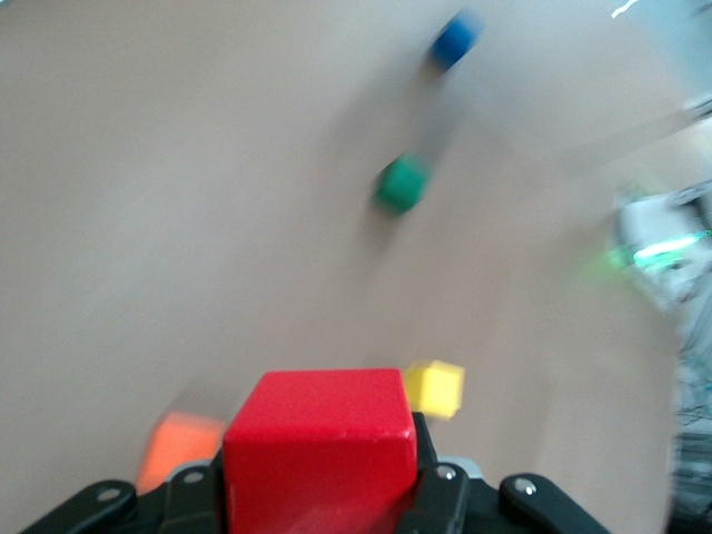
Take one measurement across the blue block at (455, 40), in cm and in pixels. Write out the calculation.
True size ≈ 5.2 cm
Opposite edges: (444, 29), (466, 51)
Size in the image = √((466 − 444)² + (51 − 29)²) = 31 px
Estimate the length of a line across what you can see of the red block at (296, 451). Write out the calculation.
True size ≈ 5.2 cm
Opposite edges: (224, 451), (415, 451)
Size in the image = 415 − 224 = 191 px
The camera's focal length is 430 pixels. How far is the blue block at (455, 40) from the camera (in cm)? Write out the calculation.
Distance from the camera = focal length × true size / size in the image = 430 × 5.2 / 31 = 72.1 cm
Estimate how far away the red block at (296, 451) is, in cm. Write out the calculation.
Distance from the camera = focal length × true size / size in the image = 430 × 5.2 / 191 = 11.7 cm
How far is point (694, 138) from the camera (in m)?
1.262
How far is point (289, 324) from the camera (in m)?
0.491
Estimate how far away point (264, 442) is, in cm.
11.6
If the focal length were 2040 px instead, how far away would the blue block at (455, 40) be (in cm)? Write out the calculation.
Distance from the camera = focal length × true size / size in the image = 2040 × 5.2 / 31 = 342.2 cm
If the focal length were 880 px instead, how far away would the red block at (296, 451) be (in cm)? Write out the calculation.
Distance from the camera = focal length × true size / size in the image = 880 × 5.2 / 191 = 24.0 cm
